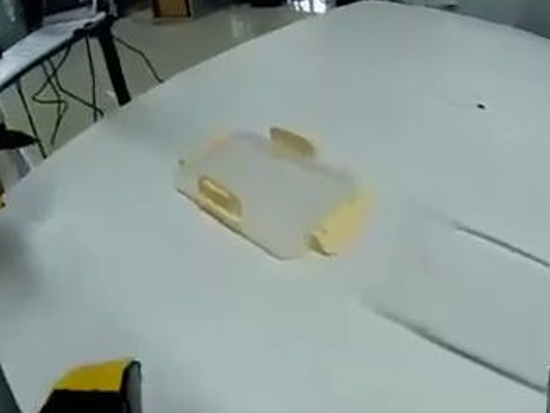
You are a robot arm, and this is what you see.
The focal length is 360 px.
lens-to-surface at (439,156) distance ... 34 centimeters.
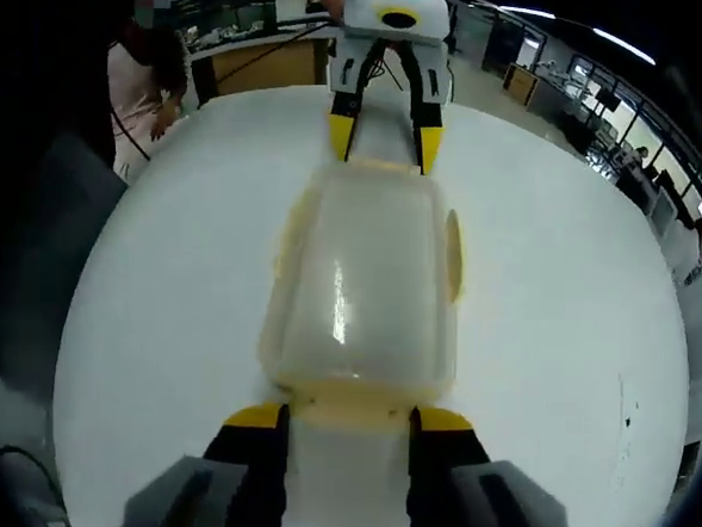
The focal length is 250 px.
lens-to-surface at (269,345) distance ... 13 centimeters.
